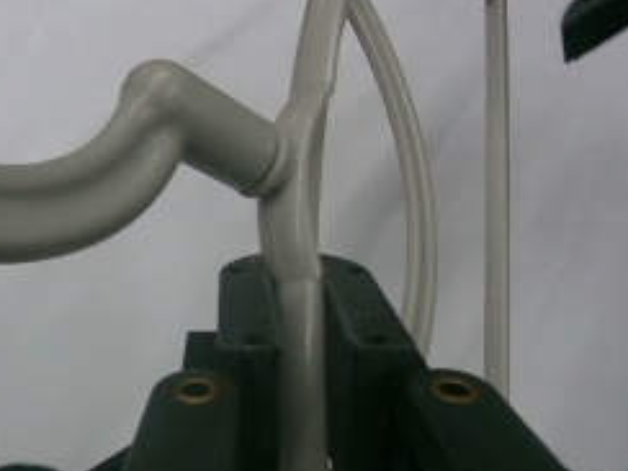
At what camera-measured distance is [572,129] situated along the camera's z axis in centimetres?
38.7

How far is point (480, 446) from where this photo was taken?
0.062 meters

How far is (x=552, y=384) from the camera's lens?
0.894 ft

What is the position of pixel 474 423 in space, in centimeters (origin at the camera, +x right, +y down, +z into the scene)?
(1.8, 2.2, 6.6)

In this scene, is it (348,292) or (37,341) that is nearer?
(348,292)

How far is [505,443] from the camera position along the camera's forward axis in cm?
6.3

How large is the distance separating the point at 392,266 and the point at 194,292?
4.05 inches

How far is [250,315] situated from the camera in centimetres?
8.7

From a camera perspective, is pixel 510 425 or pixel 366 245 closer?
pixel 510 425

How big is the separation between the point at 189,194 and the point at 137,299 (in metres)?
0.069

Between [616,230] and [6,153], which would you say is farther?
[616,230]

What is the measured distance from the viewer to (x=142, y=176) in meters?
0.075

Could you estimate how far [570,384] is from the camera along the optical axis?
27.5 centimetres

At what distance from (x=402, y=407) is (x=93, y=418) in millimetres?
181

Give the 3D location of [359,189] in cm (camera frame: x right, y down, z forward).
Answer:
(2.4, -2.6, 32.1)

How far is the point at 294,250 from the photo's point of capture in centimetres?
10.1

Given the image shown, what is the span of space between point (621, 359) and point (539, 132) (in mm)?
156

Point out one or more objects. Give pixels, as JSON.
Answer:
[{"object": "thin grey stem", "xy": [297, 369]}]
